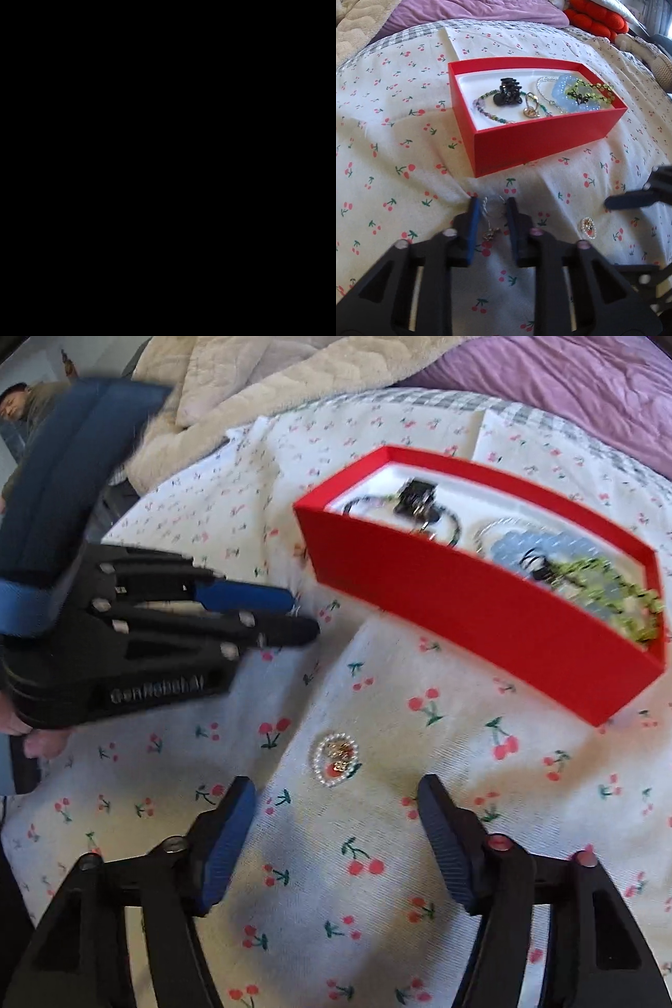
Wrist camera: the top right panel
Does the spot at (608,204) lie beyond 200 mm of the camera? no
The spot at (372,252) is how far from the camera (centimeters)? 7.8 cm
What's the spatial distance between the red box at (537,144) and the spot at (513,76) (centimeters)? 8.0 cm
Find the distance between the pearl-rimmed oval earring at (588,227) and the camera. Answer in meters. 0.117 m
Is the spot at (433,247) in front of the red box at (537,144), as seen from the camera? yes
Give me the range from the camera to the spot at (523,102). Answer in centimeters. 13.1 cm
